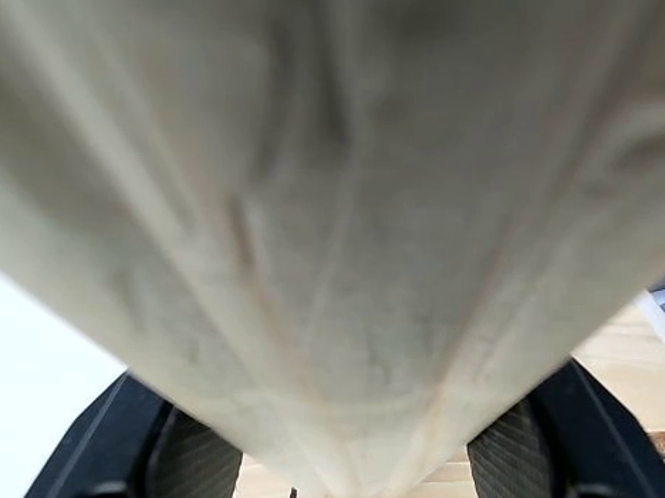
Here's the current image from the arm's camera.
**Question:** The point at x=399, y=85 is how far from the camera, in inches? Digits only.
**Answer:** 1.7

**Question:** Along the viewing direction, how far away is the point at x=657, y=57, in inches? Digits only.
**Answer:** 1.7

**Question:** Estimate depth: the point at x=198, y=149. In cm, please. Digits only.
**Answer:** 4.7

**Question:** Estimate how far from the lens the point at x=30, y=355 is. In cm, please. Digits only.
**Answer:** 24.3

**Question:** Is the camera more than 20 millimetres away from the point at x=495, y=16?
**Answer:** Yep

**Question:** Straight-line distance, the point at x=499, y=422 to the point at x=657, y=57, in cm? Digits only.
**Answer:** 5.2

